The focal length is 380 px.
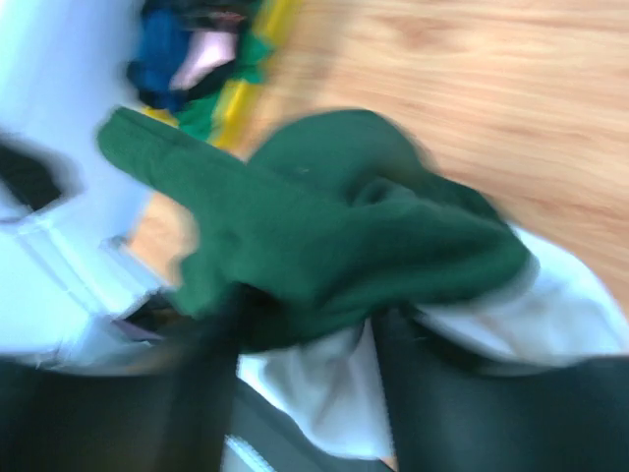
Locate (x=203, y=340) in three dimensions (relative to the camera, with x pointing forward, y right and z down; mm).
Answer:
(85, -24, 24)

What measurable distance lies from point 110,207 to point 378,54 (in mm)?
621

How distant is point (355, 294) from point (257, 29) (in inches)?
25.08

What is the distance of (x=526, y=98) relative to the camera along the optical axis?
46.7cm

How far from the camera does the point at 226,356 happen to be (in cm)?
8.0

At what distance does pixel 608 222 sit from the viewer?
402mm

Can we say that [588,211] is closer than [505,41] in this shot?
Yes

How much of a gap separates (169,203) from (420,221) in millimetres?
738

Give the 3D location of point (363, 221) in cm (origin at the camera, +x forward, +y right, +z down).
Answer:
(11.0, 1.5, -0.4)

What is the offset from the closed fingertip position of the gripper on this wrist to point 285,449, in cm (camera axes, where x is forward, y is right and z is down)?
(38.9, -3.4, 28.7)

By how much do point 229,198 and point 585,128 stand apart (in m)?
0.471

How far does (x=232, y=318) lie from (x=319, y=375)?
0.034 meters

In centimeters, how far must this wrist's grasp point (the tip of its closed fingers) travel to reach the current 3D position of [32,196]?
38.5

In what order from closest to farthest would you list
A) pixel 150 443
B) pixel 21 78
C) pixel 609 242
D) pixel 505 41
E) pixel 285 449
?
pixel 150 443, pixel 609 242, pixel 505 41, pixel 285 449, pixel 21 78

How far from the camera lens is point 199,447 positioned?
6.3 centimetres

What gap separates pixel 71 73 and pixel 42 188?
37.0 cm

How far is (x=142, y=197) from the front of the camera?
2.805ft

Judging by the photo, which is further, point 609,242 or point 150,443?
point 609,242

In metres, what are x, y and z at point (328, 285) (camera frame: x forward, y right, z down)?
(0.110, 0.005, 0.015)

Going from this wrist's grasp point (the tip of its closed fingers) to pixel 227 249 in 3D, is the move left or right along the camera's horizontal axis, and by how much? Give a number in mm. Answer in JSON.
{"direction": "left", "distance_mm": 26}

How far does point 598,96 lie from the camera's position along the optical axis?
428 millimetres

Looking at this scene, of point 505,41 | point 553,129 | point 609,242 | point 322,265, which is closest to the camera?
point 322,265

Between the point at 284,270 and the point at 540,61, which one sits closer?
the point at 284,270

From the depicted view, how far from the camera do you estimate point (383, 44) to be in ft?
1.922

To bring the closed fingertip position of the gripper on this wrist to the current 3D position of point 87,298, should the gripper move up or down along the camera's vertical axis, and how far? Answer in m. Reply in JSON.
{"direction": "down", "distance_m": 0.125}

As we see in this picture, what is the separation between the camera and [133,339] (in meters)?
0.584

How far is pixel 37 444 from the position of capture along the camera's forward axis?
1.15 inches
